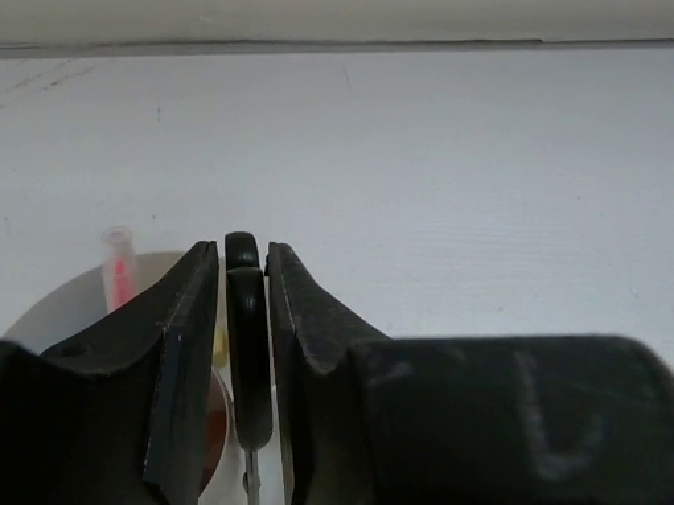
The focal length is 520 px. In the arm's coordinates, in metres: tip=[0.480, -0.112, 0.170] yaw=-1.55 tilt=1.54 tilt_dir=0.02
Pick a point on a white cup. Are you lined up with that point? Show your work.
White cup: at (61, 313)
Where the gripper would land, going straight down: (265, 403)
Gap right in the picture ≈ -0.083 m
Gap up in the picture ≈ 0.015 m
Picture right, in the arm's axes = (cos(yaw), sin(yaw)) = (cos(-1.55), sin(-1.55)) = (0.021, -1.000)
Picture up, in the arm's axes = (-sin(yaw), cos(yaw)) = (1.000, 0.021)
Move = gap right * picture right + gap up * picture up = -0.083 * (0.021, -1.000) + 0.015 * (1.000, 0.021) = (0.013, 0.083) m
Goal = tip + move = (0.480, -0.112) + (0.013, 0.083) = (0.493, -0.029) m
Length of the move = sqrt(0.013^2 + 0.083^2) = 0.084 m
Lined up (within 0.02 m)? 0.084 >= 0.02, so no
